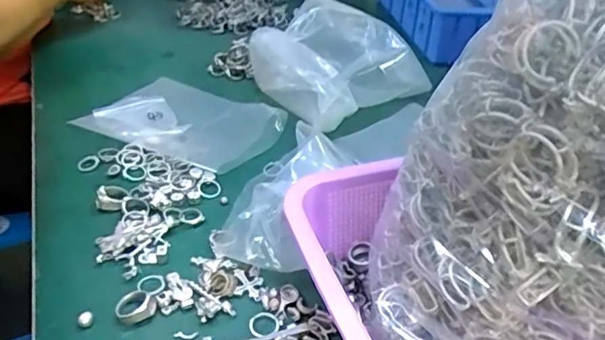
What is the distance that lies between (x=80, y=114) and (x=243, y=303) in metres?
0.33

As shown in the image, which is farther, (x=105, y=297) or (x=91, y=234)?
(x=91, y=234)

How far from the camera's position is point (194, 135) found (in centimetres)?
55.5

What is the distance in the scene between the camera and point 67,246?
43.3cm

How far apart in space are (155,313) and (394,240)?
0.18m

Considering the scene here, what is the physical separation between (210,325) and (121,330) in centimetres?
6.1

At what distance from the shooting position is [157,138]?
0.52 meters

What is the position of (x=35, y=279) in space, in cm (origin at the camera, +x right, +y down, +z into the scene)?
(-20.6, 8.4, 40.7)

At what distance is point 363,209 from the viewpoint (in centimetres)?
40.7

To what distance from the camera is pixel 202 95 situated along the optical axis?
0.62 metres

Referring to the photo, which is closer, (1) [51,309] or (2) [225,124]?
(1) [51,309]

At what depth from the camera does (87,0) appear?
76.9 centimetres

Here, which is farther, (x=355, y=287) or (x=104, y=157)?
(x=104, y=157)

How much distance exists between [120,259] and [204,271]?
0.07 meters

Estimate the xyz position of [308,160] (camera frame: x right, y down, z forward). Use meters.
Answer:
(0.005, -0.007, 0.429)

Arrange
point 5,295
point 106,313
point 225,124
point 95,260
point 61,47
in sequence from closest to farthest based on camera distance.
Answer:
1. point 106,313
2. point 95,260
3. point 225,124
4. point 61,47
5. point 5,295

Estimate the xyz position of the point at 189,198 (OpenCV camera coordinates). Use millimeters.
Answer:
(-103, 26, 479)

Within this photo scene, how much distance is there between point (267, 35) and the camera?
1.968 ft

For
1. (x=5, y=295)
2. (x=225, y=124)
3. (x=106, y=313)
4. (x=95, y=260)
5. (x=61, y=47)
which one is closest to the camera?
(x=106, y=313)

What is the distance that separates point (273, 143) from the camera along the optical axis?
56.5 centimetres

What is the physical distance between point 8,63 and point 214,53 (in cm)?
26.2

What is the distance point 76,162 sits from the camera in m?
0.51

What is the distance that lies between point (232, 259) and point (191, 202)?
8.5 centimetres
